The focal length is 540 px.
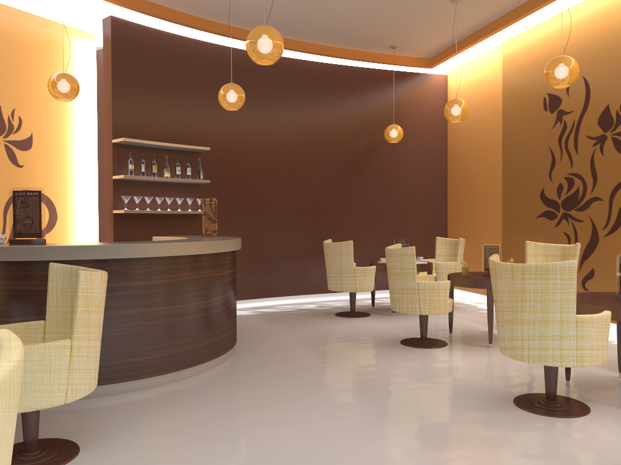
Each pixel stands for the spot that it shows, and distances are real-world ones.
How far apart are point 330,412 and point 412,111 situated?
21.9ft

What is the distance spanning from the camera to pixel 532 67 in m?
7.28

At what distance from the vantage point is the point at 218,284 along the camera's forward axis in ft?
15.2

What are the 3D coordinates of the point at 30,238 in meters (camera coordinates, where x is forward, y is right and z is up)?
(3.89, -2.02, -0.04)

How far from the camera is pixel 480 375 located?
436 cm

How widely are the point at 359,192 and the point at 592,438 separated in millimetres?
6099

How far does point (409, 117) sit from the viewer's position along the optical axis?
360 inches

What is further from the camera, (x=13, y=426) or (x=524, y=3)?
(x=524, y=3)

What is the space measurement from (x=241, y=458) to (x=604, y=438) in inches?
81.9

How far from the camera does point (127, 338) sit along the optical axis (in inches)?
155

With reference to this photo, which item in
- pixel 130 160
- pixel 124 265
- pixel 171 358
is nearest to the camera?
pixel 124 265

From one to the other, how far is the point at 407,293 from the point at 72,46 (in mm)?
5329

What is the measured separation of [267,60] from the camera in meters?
4.13

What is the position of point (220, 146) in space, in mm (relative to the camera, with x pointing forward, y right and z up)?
(7710, -1291, 1230)

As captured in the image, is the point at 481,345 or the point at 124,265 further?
the point at 481,345

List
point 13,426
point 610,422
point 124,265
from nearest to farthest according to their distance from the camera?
point 13,426 → point 610,422 → point 124,265

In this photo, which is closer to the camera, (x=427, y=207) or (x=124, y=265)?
(x=124, y=265)

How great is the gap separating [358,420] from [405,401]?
1.64 feet

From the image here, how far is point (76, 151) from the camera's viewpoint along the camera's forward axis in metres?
7.03

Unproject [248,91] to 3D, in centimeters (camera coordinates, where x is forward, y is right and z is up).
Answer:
(796, -92, 210)

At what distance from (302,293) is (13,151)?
174 inches

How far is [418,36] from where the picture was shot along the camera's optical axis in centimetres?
794

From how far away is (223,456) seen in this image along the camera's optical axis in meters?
2.88
